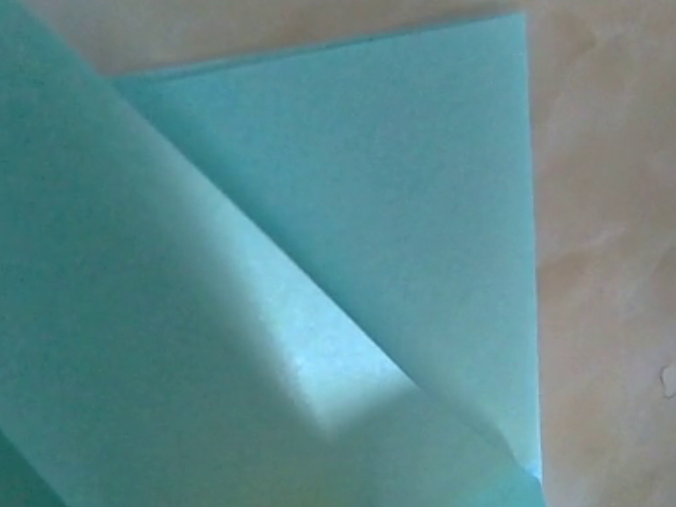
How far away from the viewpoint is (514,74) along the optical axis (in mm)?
88

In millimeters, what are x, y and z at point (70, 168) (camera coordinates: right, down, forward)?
(-22, -7, 61)

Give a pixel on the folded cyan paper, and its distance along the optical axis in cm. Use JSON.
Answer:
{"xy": [166, 324], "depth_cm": 6.8}

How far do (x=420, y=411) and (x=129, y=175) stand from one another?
0.156ft

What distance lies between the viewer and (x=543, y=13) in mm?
89

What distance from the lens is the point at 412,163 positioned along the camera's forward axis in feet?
0.267

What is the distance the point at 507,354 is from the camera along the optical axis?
98mm

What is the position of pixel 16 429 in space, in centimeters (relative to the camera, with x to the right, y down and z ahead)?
(-2.9, 1.6, 6.3)

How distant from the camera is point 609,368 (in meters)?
0.114

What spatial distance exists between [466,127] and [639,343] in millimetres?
57

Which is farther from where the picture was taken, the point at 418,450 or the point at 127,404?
the point at 418,450

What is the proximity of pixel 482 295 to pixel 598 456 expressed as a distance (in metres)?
0.047

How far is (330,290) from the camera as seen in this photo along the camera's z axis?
7.8 centimetres

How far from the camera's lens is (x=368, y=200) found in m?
0.079

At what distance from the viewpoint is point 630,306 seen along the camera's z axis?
11.4 centimetres

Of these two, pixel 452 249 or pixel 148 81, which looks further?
pixel 452 249

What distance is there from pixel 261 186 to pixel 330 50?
0.052ft
